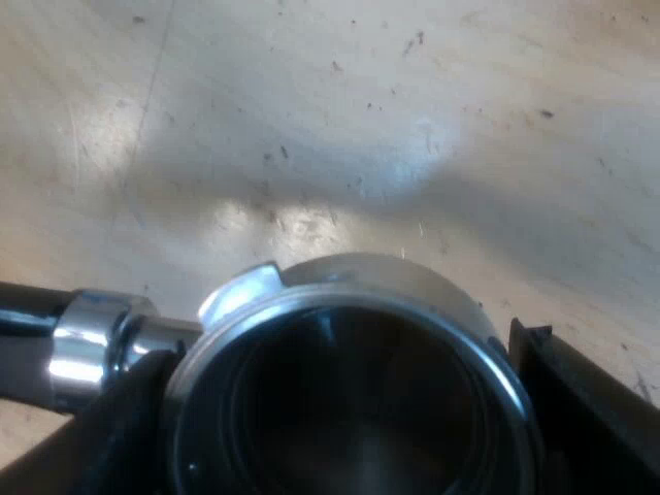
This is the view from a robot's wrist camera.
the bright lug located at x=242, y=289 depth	100 millimeters.
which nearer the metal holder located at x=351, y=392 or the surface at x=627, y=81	The metal holder located at x=351, y=392.
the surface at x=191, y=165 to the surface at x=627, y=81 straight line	163 millimeters.
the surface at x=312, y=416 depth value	130 millimeters.
